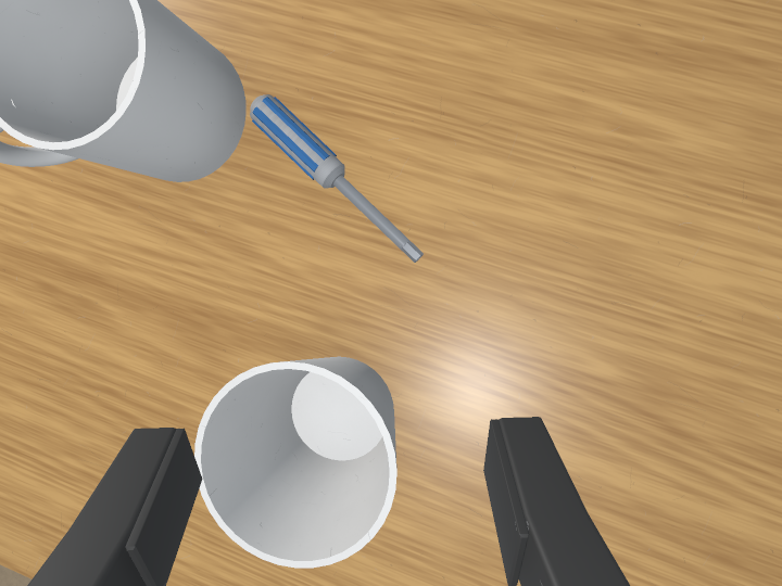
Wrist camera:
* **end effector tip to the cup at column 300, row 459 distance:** 0.179 metres.
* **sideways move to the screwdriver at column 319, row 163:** Left: 0.022 metres.
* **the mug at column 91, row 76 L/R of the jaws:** Left.
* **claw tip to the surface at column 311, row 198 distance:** 0.194 metres.
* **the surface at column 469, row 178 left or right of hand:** Right.
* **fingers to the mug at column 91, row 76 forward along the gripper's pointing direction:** 0.218 metres.
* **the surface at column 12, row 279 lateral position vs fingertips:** Left: 0.219 metres.
